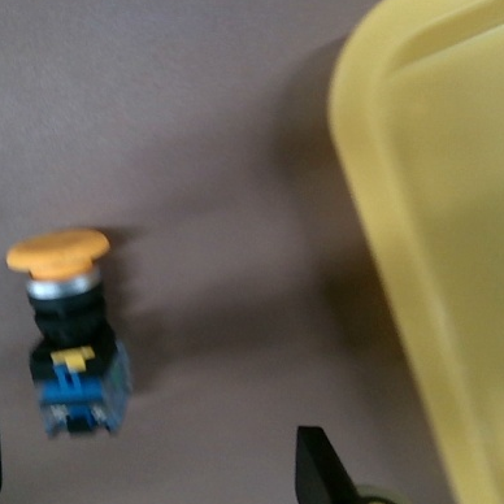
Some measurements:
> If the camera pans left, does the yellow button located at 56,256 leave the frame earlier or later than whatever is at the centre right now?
Later.
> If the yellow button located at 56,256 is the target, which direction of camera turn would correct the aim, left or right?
Left.
